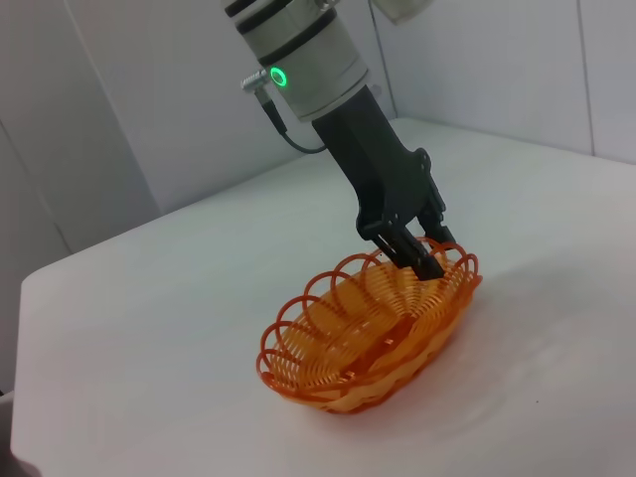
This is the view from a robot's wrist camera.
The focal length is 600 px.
Query: Would you say the spot at x=160, y=199 is behind the spot at x=290, y=72, depth-wise, from the camera's view?
Result: yep
Query: Give the depth of the spot at x=266, y=410 relative to the camera.
Result: 43.1 centimeters
Query: Tell me the distance from the viewpoint to the basket at x=358, y=343.
Result: 45.3 centimeters
Query: Need depth of the spot at x=257, y=280 from the camera.
Result: 62.3 centimeters
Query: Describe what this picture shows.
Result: A robot arm with a black gripper is reaching to the rim of an orange woven basket on a white table.
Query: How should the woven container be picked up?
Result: Grip its rim gently and keep it level, so the thin loops along the edge don't bend.
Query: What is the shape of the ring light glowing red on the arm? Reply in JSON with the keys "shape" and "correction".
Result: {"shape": "ring", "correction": "The light is glowing green, not red."}
